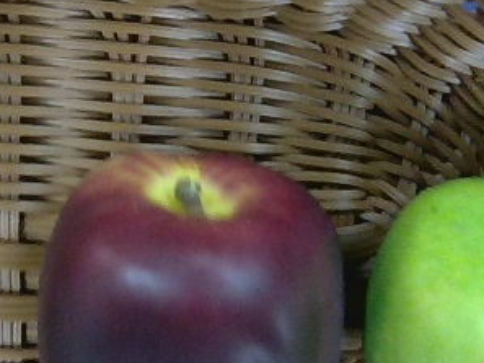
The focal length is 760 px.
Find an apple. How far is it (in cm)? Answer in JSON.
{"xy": [191, 323], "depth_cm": 16.4}
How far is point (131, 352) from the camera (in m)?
0.166
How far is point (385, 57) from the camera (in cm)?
22.1
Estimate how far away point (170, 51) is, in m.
0.212
